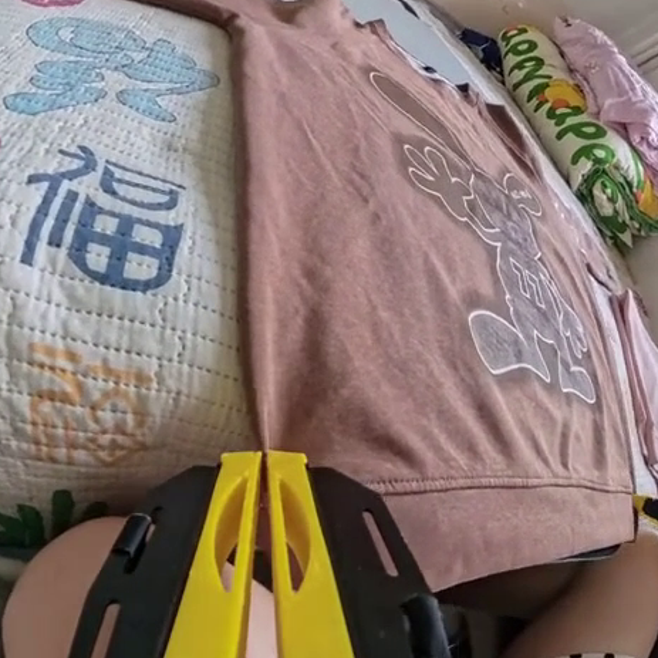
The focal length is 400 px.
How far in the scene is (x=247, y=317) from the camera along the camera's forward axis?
0.763ft

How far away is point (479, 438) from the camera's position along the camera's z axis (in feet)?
0.988

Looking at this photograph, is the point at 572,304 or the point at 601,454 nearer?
the point at 601,454

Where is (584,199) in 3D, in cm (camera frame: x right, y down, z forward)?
(119.0, -66.8, 169.2)

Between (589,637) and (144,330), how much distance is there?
2.490ft

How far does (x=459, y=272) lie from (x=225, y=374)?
279 millimetres

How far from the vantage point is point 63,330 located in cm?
17.5

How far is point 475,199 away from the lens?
0.533 m

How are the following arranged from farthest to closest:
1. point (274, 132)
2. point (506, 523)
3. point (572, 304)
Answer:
point (572, 304), point (274, 132), point (506, 523)

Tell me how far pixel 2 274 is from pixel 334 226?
0.763 feet

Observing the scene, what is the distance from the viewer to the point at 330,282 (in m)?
0.283

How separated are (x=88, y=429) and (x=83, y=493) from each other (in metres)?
0.067

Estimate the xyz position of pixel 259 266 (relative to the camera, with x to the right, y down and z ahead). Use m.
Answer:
(-0.042, -0.040, 0.253)

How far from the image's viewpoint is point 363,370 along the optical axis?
0.261 m

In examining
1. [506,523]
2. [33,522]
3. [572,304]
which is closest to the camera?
[33,522]

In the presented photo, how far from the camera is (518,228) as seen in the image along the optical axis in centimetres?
59.7

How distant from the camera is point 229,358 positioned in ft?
0.721

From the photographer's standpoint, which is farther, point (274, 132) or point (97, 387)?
point (274, 132)

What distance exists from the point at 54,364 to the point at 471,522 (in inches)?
11.15

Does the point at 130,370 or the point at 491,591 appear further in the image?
the point at 491,591

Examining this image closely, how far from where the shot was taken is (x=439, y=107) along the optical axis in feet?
2.210

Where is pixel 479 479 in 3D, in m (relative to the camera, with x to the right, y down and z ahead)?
(0.117, 0.106, 0.278)

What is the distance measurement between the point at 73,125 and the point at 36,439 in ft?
0.724
